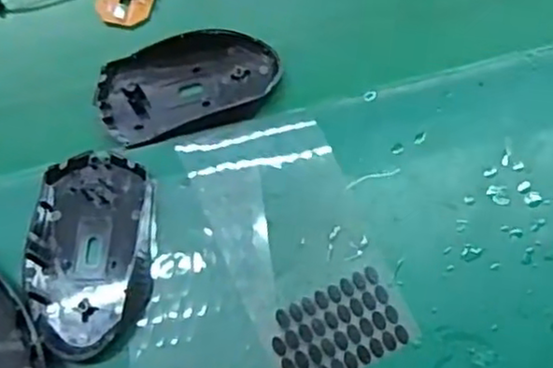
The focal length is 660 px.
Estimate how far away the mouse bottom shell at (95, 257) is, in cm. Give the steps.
Edge pixels: (94, 151), (81, 363)
Physical size ≈ 12.0 cm
Size in pixels = √((94 - 81)² + (363 - 151)²) = 212 px
Distance from the camera = focal length · physical size / size in pixels = 660 · 12.0 / 212 = 37.4 cm
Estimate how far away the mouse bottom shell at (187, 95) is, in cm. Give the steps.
Edge pixels: (97, 108), (279, 57)
Physical size ≈ 12.1 cm
Size in pixels = √((279 - 97)² + (108 - 57)²) = 189 px
Distance from the camera = focal length · physical size / size in pixels = 660 · 12.1 / 189 = 42.3 cm
